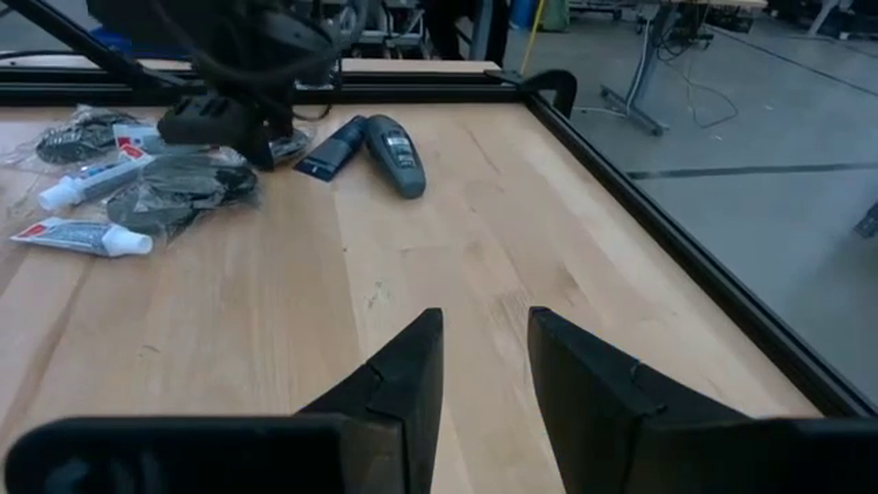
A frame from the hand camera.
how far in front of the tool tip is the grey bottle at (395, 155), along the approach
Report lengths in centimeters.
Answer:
That'd be 35.7 cm.
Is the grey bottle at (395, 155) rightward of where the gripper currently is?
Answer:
No.
